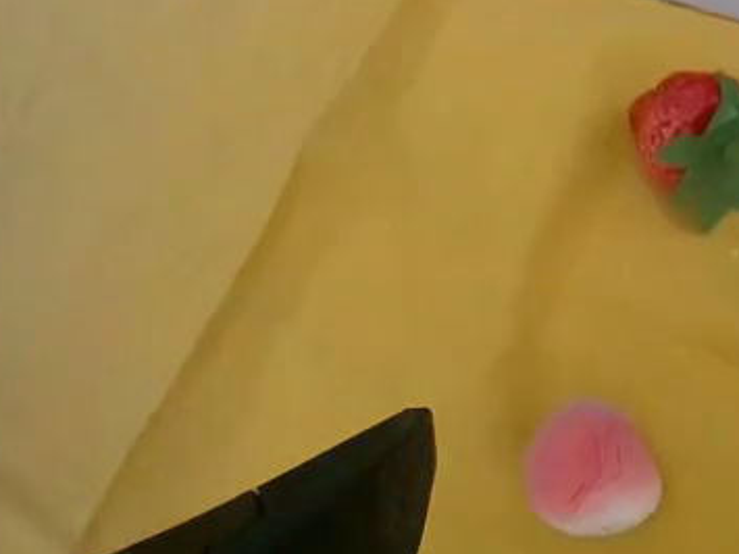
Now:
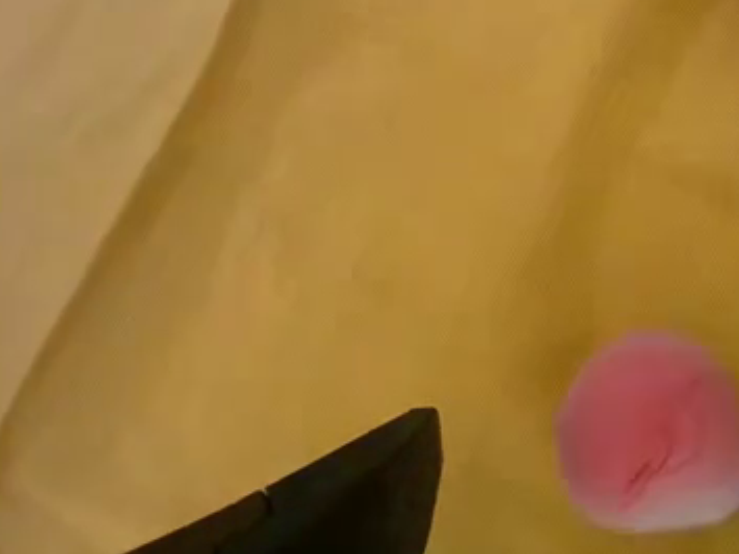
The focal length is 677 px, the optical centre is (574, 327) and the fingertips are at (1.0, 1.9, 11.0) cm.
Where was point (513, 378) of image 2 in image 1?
[492, 434]
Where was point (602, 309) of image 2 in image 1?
[552, 385]
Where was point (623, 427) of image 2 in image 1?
[567, 459]
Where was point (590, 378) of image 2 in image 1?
[545, 431]
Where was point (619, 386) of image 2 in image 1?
[566, 433]
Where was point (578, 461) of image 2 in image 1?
[538, 484]
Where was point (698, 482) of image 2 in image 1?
[620, 495]
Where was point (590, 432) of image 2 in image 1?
[545, 464]
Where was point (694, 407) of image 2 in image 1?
[612, 444]
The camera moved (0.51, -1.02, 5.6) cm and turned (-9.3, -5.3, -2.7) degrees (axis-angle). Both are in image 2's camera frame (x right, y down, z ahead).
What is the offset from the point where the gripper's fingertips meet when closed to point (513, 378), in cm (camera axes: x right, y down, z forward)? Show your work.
Match in image 1: (492, 434)
Lens distortion: small
Corrected for the turn = (492, 434) rotated by (9.3, 5.3, 2.7) degrees = (553, 320)
Disparity in y = 320 - 378 = -58 px
Pixels from centre = 320 - 327 = -7 px
Depth = (focal length * move down - pixels from centre * move ahead) / disparity = (677 * (-1.02) - (-7) * 5.6) / (-58) = (-690.54 - (-39.2)) / (-58) = -651.34 / (-58) = 11.2 cm
Right of the camera = (x - centre x) * depth / focal length = (513 - 574) * 11.2 / 677 = -1.0 cm
Down from the camera = (y - centre y) * depth / focal length = (378 - 327) * 11.2 / 677 = 0.8 cm
Offset = (right, down, depth) - fingertips = (-1.0, 0.8, 11.2) - (1.0, 1.9, 11.0) = (-2.0, -1.1, 0.2) cm
Would the fingertips close on that exact spot? maybe
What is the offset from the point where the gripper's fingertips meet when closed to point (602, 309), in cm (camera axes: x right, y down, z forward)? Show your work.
Match in image 1: (552, 385)
Lens distortion: small
Corrected for the turn = (552, 385) rotated by (9.3, 5.3, 2.7) degrees = (615, 275)
Disparity in y = 275 - 309 = -34 px
Pixels from centre = 275 - 327 = -52 px
Depth = (focal length * move down - pixels from centre * move ahead) / disparity = (677 * (-1.02) - (-52) * 5.6) / (-34) = (-690.54 - (-291.2)) / (-34) = -399.34 / (-34) = 11.7 cm
Right of the camera = (x - centre x) * depth / focal length = (602 - 574) * 11.7 / 677 = 0.5 cm
Down from the camera = (y - centre y) * depth / focal length = (309 - 327) * 11.7 / 677 = -0.3 cm
Offset = (right, down, depth) - fingertips = (0.5, -0.3, 11.7) - (1.0, 1.9, 11.0) = (-0.5, -2.2, 0.7) cm
Would the fingertips close on that exact spot? no
